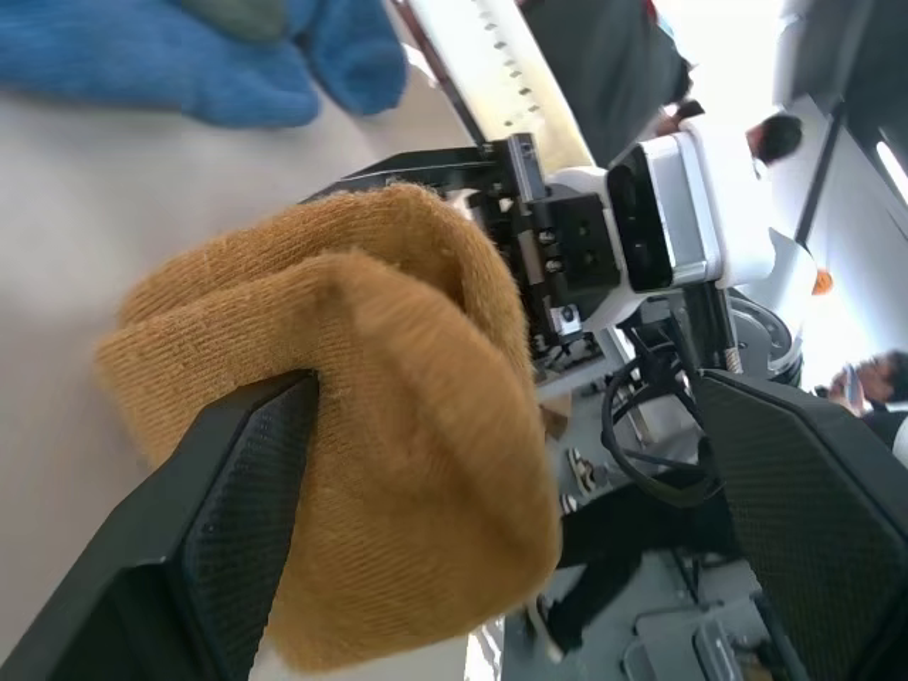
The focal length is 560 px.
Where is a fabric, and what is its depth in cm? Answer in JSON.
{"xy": [427, 531], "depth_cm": 9.9}
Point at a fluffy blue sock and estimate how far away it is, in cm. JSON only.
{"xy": [134, 53], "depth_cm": 14.8}
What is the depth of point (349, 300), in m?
0.09
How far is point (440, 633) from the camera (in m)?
0.10
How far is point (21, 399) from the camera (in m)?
0.10
